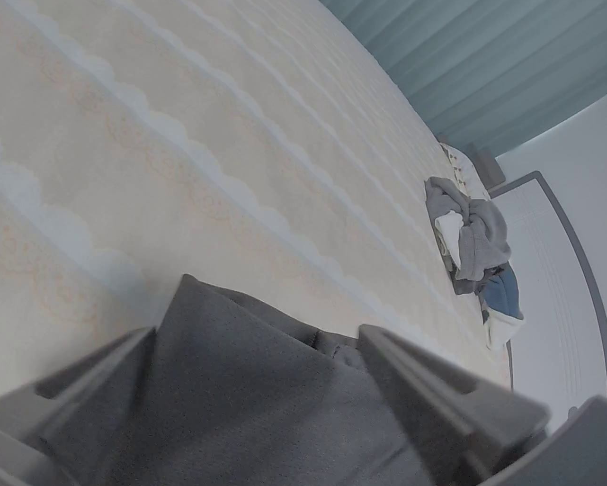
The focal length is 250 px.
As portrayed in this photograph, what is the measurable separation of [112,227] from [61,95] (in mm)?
77

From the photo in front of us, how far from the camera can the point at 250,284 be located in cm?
12.7

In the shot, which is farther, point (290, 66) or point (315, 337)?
point (290, 66)

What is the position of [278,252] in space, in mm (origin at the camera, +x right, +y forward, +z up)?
(-15, 147, -6)

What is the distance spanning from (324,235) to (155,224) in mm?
120

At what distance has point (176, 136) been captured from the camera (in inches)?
4.58

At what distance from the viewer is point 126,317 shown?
79mm

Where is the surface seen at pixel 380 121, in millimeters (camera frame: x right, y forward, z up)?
(156, 437, 227)

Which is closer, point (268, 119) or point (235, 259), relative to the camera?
point (235, 259)

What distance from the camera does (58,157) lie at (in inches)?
2.70

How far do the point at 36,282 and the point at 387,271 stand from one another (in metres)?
0.258

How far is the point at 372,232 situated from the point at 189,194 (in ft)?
0.598

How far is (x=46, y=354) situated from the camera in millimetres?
53

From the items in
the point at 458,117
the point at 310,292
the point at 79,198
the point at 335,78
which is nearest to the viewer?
the point at 79,198

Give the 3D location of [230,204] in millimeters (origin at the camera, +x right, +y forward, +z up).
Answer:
(-40, 131, 21)

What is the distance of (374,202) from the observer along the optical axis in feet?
0.892

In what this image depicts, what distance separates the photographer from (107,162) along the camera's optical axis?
0.280 feet

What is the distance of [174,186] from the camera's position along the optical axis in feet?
0.357

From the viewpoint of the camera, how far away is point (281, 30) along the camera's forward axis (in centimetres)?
28.3

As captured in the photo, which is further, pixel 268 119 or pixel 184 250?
pixel 268 119

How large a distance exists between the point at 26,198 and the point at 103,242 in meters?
0.038

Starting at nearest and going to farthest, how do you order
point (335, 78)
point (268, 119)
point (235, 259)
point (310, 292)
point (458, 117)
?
point (235, 259) → point (310, 292) → point (268, 119) → point (335, 78) → point (458, 117)

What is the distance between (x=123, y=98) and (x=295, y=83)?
7.76 inches
